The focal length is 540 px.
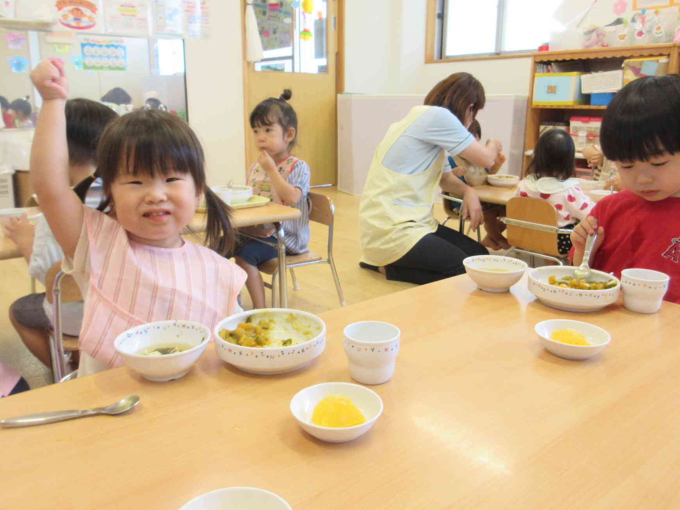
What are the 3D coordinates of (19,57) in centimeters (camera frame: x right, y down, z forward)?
(-243, -150, 411)

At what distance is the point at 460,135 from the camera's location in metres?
2.54

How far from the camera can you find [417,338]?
3.15 feet

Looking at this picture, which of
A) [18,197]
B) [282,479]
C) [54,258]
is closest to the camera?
[282,479]

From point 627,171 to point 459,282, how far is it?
1.52ft

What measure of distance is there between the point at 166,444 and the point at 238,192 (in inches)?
67.0

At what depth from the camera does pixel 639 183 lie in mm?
1243

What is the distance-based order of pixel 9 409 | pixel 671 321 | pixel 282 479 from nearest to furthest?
1. pixel 282 479
2. pixel 9 409
3. pixel 671 321

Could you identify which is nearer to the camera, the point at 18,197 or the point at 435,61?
the point at 18,197

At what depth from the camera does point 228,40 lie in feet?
16.9

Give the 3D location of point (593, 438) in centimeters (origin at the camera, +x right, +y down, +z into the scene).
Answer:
(31, 23, 67)

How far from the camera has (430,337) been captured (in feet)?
3.17

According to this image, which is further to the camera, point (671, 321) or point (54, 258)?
point (54, 258)

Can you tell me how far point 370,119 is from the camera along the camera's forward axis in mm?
5697

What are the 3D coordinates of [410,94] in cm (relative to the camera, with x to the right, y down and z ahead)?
(77, -176, 595)

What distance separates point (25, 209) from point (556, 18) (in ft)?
15.4

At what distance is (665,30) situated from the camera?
399 cm

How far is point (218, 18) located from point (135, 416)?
5029 millimetres

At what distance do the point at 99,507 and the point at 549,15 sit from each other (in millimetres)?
5598

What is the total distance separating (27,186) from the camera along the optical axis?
13.4 ft

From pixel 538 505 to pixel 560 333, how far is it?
0.42m

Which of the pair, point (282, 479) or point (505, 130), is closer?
point (282, 479)

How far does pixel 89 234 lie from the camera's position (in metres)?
1.08
